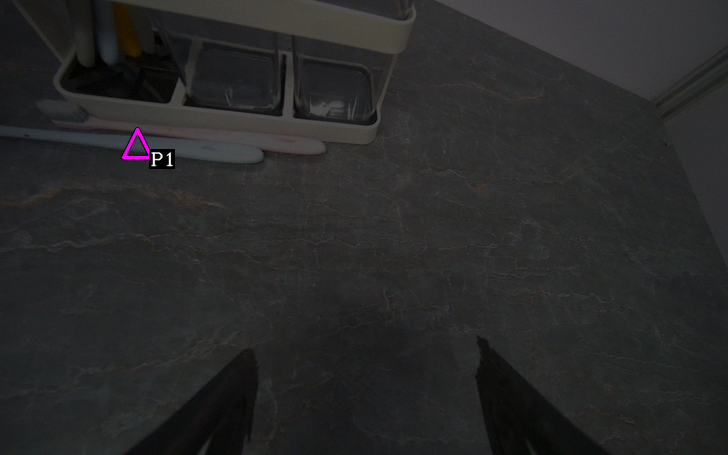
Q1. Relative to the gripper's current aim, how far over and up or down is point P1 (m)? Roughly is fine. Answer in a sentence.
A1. Translate 0.16 meters to the left and 0.05 meters up.

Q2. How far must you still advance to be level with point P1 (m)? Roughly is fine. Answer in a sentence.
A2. I'd say 0.12 meters.

